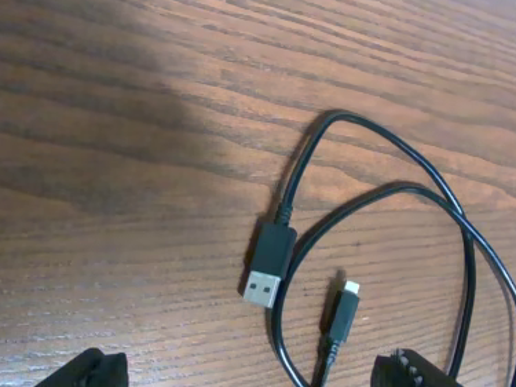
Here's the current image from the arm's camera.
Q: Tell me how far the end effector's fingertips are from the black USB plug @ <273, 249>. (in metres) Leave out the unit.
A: 0.090
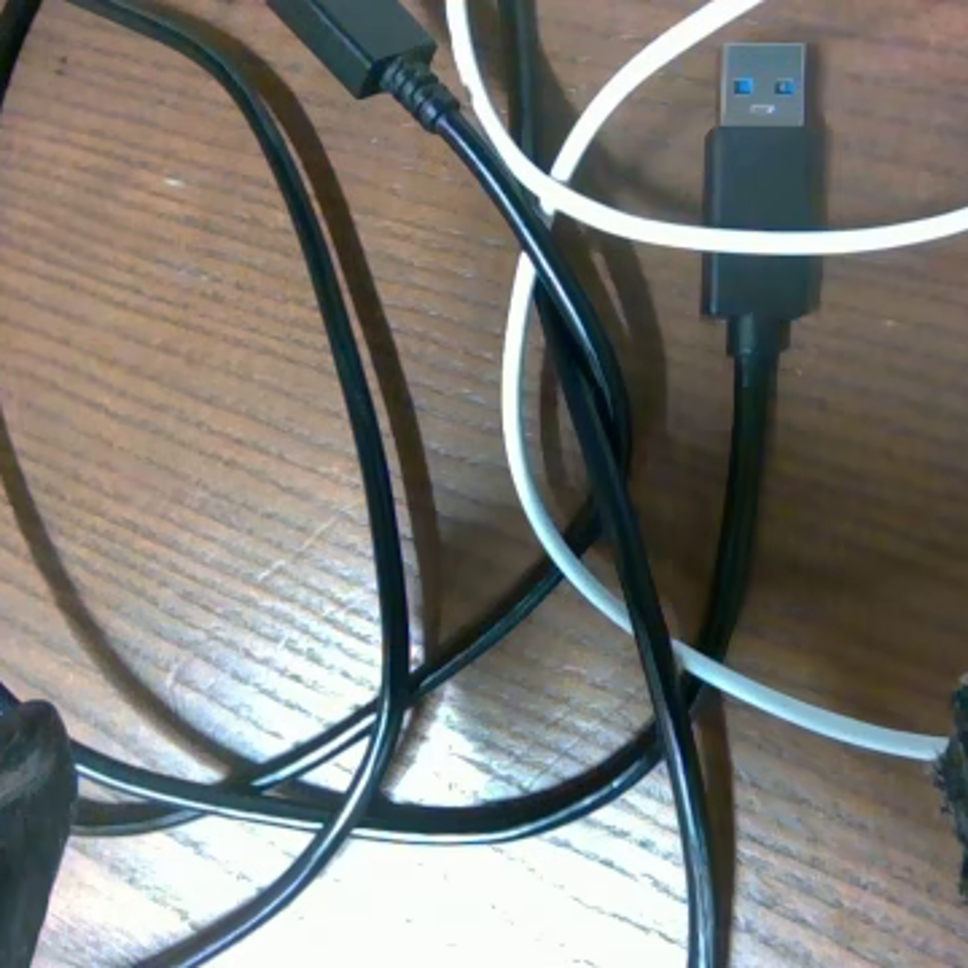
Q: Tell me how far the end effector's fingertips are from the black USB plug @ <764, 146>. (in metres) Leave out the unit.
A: 0.098
